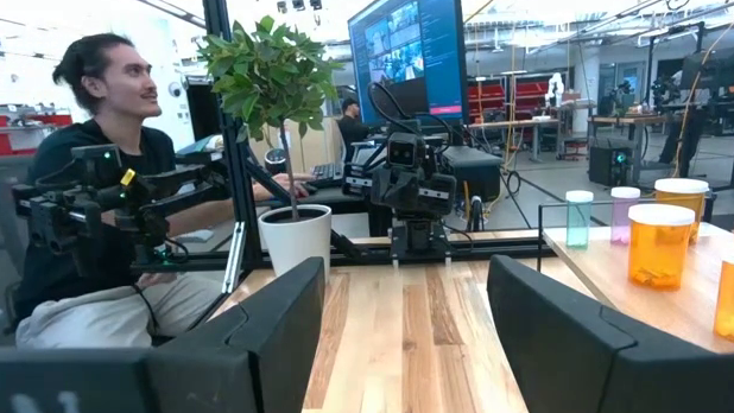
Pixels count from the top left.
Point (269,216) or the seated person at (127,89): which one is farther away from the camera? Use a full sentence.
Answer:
Measured from the camera, the farther of point (269,216) and the seated person at (127,89) is the seated person at (127,89).
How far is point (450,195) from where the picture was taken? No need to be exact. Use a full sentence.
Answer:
Relative to the camera, point (450,195) sits at a depth of 0.6 m.
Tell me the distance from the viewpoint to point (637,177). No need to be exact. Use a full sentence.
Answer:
Looking through the camera, point (637,177) is about 4.2 m away.
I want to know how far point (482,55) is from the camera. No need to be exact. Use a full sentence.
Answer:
Point (482,55) is at a depth of 4.6 m.
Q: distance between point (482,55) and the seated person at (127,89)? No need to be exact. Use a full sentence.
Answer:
distance from point (482,55) to the seated person at (127,89) is roughly 4.5 m
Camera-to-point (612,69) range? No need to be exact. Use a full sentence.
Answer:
From the lens, point (612,69) is about 4.6 m away.
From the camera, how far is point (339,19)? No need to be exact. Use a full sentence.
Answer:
The range from the camera to point (339,19) is 4.3 m.
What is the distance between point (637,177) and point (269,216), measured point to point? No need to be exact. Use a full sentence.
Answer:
The vector from point (637,177) to point (269,216) has a length of 4.7 m.
